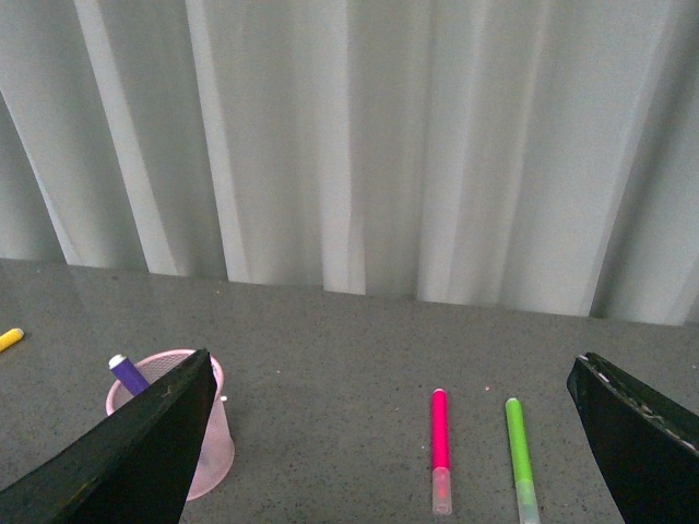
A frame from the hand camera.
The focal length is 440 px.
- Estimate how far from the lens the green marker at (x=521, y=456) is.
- 391 mm
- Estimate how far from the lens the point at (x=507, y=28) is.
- 468 mm
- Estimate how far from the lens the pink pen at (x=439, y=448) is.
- 404 mm
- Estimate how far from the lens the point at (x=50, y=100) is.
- 603 mm
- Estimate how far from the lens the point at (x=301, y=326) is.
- 590 mm
